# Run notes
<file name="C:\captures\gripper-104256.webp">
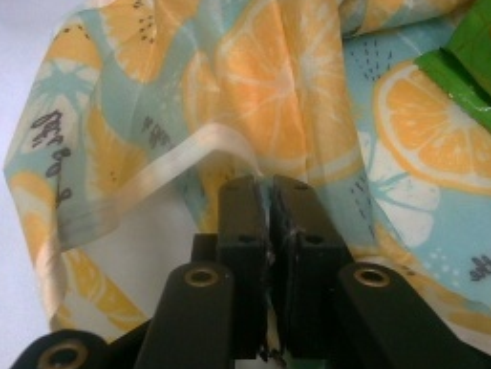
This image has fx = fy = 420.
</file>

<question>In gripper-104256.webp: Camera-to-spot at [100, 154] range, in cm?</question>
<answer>About 9.9 centimetres</answer>
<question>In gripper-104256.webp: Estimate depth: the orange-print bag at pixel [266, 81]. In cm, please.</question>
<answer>About 9.9 centimetres</answer>
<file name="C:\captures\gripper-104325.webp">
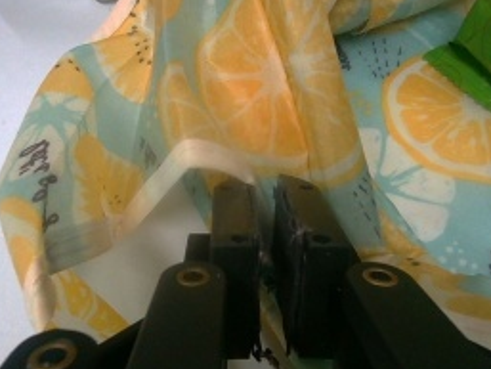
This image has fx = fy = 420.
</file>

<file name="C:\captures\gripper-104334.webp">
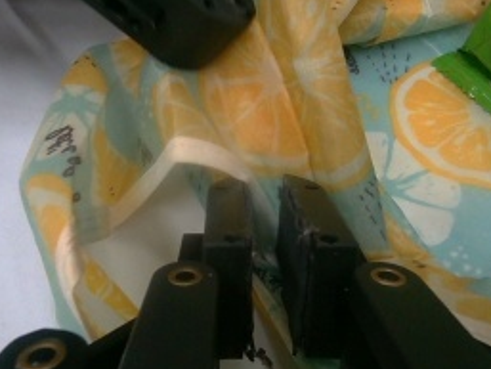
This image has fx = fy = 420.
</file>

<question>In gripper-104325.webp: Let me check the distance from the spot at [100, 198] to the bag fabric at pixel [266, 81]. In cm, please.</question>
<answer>About 4.8 centimetres</answer>
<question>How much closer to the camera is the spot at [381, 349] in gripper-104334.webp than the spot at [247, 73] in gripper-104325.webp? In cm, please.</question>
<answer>4.4 centimetres</answer>
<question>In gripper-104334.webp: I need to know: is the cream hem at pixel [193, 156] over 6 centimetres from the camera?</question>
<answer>Yes</answer>
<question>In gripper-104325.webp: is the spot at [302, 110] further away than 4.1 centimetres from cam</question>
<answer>Yes</answer>
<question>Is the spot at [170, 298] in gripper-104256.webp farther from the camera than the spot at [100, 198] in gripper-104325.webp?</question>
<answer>No</answer>
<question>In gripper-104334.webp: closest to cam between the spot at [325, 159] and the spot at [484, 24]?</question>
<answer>The spot at [325, 159]</answer>
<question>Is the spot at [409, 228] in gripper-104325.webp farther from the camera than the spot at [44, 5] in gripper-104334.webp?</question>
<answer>No</answer>
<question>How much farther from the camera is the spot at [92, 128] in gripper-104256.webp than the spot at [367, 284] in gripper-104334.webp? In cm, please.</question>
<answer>3.7 centimetres</answer>
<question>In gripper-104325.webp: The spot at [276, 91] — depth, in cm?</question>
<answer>About 9.7 centimetres</answer>
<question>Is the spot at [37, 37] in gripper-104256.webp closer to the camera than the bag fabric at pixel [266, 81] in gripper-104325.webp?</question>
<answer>No</answer>
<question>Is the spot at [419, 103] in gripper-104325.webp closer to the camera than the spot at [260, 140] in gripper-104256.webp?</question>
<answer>No</answer>
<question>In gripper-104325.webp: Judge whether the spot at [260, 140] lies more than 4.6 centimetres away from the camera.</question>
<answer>Yes</answer>
